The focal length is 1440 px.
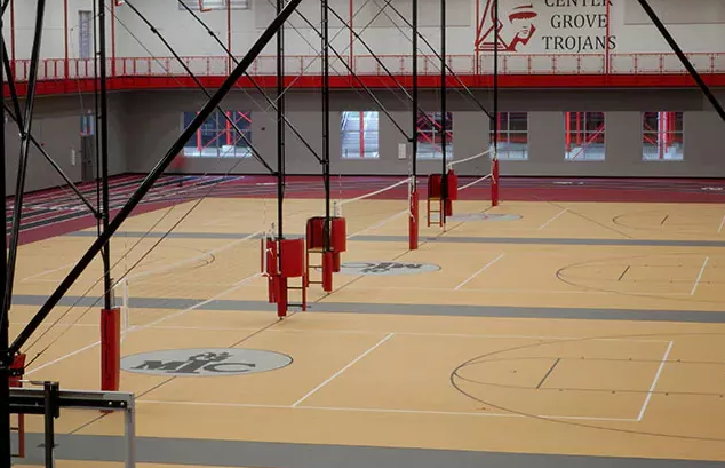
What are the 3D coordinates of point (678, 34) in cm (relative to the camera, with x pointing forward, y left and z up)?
(5254, -1157, 728)

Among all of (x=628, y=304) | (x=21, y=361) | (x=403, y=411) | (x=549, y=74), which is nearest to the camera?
(x=21, y=361)

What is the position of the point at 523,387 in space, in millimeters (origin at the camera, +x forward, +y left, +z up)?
(18269, -2040, -1945)

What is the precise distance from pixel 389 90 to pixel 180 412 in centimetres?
3661

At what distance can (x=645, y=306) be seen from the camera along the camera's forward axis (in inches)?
971

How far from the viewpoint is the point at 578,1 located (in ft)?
176

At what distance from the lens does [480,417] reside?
1675 cm

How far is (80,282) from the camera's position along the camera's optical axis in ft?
91.6

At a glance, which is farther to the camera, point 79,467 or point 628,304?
point 628,304

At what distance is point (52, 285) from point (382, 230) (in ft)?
36.8

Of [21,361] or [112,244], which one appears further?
[112,244]

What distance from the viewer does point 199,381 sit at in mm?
18857

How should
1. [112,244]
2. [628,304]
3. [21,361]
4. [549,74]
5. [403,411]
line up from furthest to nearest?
[549,74]
[112,244]
[628,304]
[403,411]
[21,361]

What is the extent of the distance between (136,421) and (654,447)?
6.03 metres

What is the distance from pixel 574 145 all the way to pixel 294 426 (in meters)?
39.7

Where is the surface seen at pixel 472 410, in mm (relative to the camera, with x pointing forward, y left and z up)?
(17079, -1310, -2090)

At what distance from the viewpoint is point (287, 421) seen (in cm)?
1662

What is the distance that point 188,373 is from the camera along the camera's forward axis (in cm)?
1934

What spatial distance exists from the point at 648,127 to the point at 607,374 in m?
38.5

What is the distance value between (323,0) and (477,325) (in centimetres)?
653

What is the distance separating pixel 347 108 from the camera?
54.6 meters

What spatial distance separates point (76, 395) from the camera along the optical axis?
930 cm

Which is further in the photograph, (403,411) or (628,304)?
(628,304)
